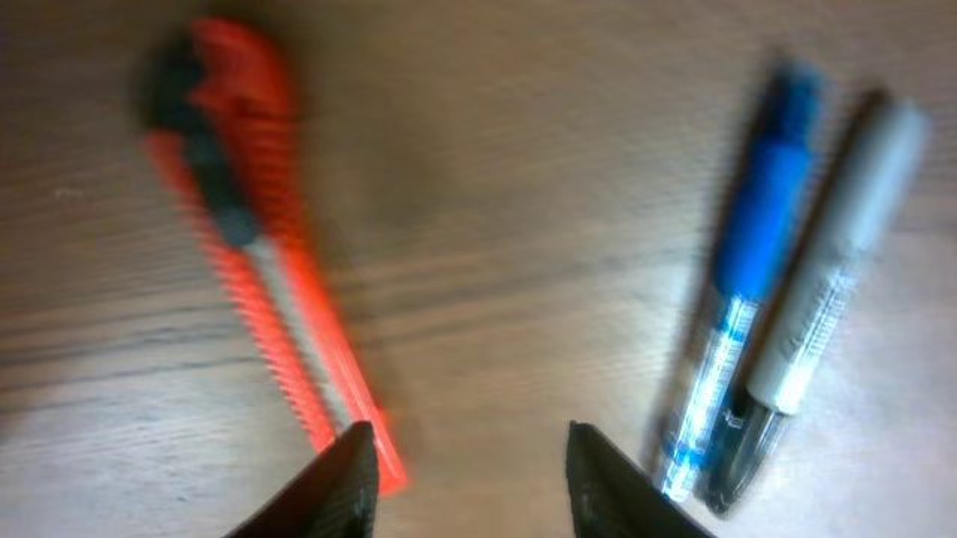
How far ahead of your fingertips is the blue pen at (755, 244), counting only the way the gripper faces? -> about 4.5cm
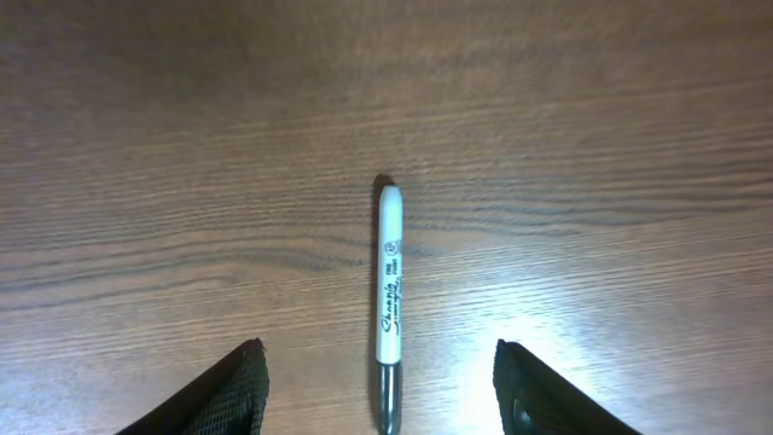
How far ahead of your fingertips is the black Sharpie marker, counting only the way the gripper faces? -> about 9.5cm
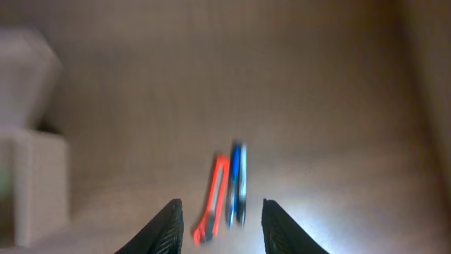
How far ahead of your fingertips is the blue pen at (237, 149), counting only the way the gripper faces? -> about 26.9cm
